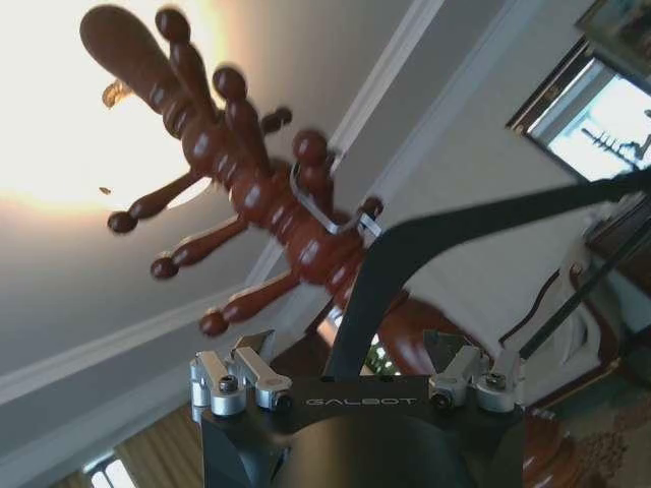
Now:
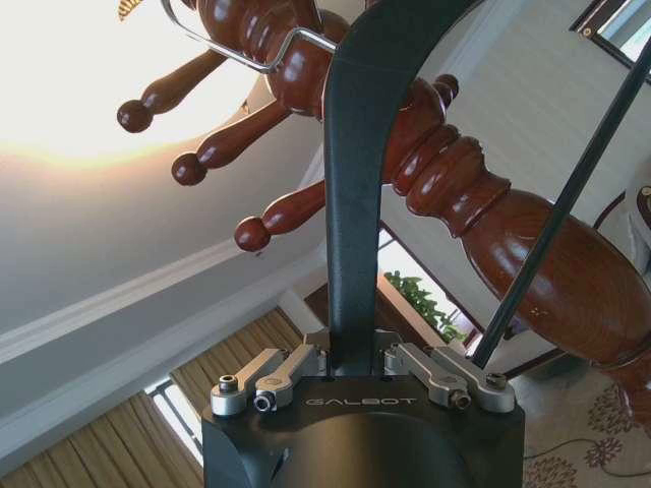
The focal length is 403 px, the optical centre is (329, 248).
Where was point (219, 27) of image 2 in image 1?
[197, 161]
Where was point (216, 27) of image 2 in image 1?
[194, 160]
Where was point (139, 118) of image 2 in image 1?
[126, 223]
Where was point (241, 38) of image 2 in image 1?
[214, 170]
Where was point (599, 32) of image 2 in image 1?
[529, 129]
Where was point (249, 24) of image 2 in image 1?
[220, 162]
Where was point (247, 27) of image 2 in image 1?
[219, 163]
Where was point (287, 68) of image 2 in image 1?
[248, 196]
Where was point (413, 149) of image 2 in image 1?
[340, 263]
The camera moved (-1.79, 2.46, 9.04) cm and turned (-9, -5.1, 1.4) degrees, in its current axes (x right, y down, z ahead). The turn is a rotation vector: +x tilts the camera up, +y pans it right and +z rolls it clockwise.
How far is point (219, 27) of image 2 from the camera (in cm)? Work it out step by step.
In image 1: (197, 161)
Lens distortion: small
With the camera's turn undone = (197, 161) rotated by (9, 5.1, -1.4) degrees = (228, 98)
Disparity in y = 98 - 27 = 71 px
Pixels from centre = 98 - 248 = -150 px
Depth = (focal length * move down - pixels from centre * move ahead) / disparity = (403 * 2.46 - (-150) * 9.04) / 71 = (991.38 - (-1356)) / 71 = 2347.38 / 71 = 33.1 cm
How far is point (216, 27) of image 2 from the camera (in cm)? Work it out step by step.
In image 1: (194, 160)
Lens distortion: small
With the camera's turn undone = (194, 160) rotated by (9, 5.1, -1.4) degrees = (225, 97)
Disparity in y = 97 - 27 = 70 px
Pixels from centre = 97 - 248 = -151 px
Depth = (focal length * move down - pixels from centre * move ahead) / disparity = (403 * 2.46 - (-151) * 9.04) / 70 = (991.38 - (-1365.04)) / 70 = 2356.42 / 70 = 33.7 cm
